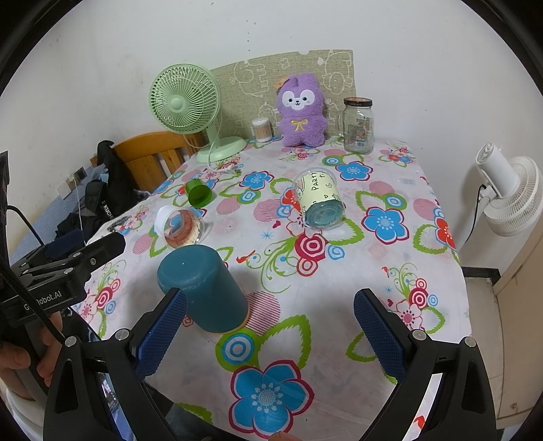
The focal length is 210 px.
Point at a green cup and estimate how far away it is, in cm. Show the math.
Pixel: (199, 193)
Edges: (187, 196), (210, 189)
Apparent size = √((210 − 187)² + (196 − 189)²) = 24 px
True size ≈ 5.0 cm
Depth = focal length × true size / apparent size = 210 × 5.0 / 24 = 43.8 cm
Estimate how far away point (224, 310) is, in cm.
19.0
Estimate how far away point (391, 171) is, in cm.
40.3
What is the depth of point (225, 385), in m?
0.178
